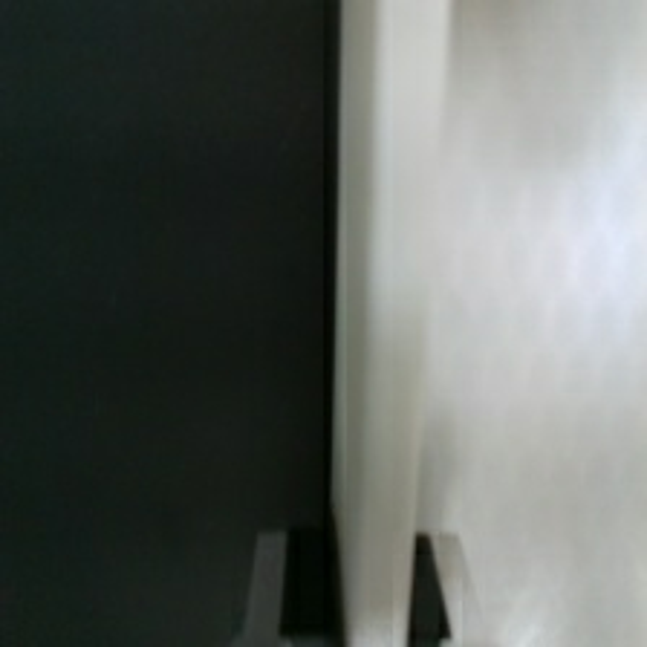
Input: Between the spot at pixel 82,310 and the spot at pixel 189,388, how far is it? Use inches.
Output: 1.1 inches
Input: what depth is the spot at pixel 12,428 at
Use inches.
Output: 4.4 inches
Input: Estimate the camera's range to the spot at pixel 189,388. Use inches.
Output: 4.5 inches
